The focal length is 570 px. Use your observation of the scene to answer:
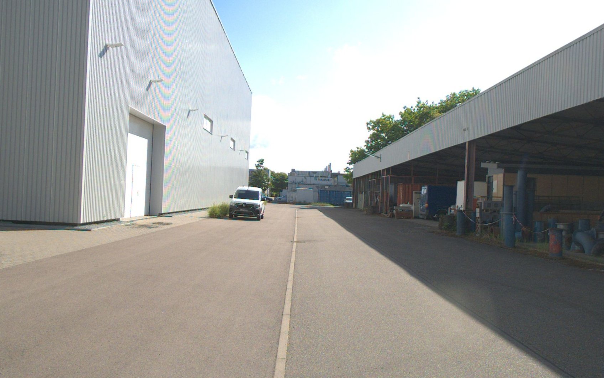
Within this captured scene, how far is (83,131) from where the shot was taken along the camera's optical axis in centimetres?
1820

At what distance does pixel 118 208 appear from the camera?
21970mm

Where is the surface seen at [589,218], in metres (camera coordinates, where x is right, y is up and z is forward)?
(10.55, -1.05, 21.18)

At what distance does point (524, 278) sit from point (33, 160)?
14.9m

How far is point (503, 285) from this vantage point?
1018 centimetres

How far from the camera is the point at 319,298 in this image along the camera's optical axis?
8730 millimetres

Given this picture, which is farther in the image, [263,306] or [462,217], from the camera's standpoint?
[462,217]

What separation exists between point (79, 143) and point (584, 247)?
15.6 metres

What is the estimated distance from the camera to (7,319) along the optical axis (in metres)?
6.17

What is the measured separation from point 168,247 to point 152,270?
4.38 meters

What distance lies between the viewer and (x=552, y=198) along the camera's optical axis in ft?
87.2

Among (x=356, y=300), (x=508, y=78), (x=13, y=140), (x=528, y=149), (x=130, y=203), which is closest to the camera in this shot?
(x=356, y=300)

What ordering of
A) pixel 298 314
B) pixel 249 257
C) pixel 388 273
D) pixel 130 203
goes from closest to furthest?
1. pixel 298 314
2. pixel 388 273
3. pixel 249 257
4. pixel 130 203

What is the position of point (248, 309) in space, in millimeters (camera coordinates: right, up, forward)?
(-701, -1498, 7478)

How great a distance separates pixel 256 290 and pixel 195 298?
4.13ft

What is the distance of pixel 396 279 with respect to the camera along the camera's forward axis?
10785mm

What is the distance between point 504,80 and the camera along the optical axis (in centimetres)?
2130

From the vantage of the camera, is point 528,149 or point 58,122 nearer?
point 58,122

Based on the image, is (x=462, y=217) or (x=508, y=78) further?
(x=462, y=217)

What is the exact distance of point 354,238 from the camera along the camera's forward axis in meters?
21.2

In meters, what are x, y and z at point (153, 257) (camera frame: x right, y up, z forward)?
(-3.23, -1.42, 12.43)

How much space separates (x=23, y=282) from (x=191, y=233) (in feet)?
38.3

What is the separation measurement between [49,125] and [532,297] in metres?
15.2
